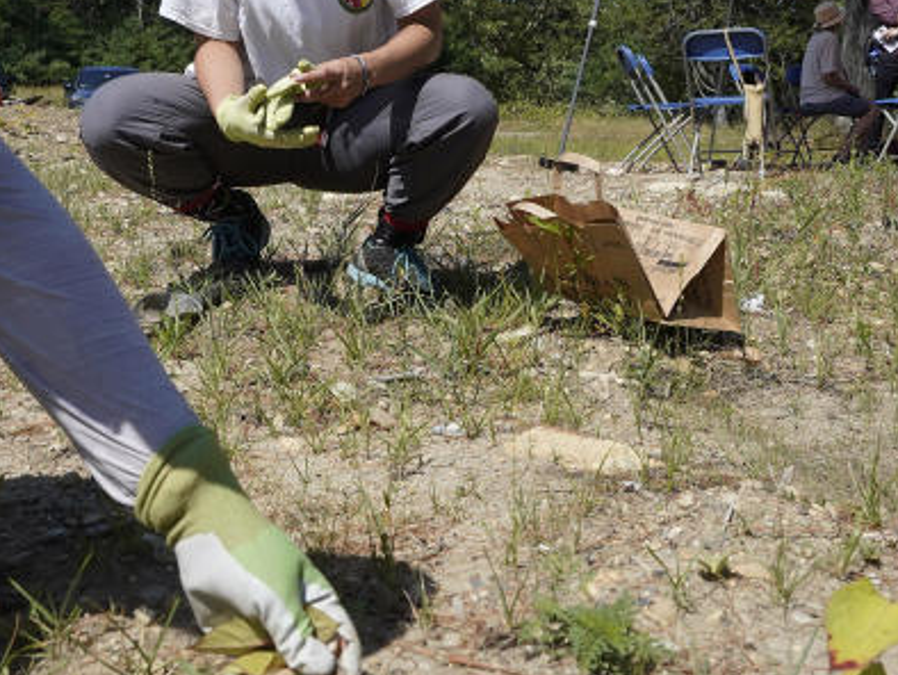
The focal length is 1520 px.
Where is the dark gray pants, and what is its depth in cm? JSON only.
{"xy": [347, 158], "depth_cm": 270.9}
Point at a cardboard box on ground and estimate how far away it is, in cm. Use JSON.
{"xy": [623, 254], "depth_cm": 234.9}
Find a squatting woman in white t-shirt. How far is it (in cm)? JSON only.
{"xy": [297, 28], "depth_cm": 269.1}
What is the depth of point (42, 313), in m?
1.528
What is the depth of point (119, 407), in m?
1.515
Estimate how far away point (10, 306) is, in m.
1.540
